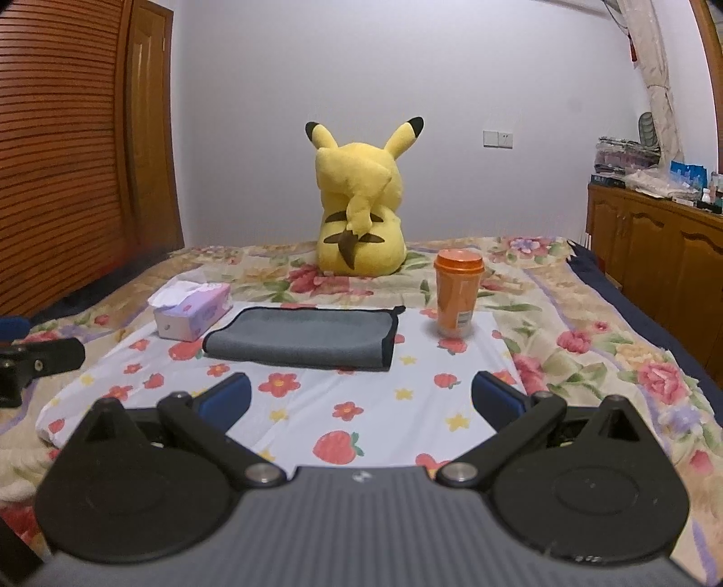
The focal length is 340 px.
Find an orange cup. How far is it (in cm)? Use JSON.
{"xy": [460, 267], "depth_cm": 48.5}
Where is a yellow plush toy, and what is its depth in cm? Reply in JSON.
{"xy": [357, 176], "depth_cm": 76.3}
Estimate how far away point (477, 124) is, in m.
1.55
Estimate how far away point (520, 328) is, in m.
0.57
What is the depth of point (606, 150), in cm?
133.0
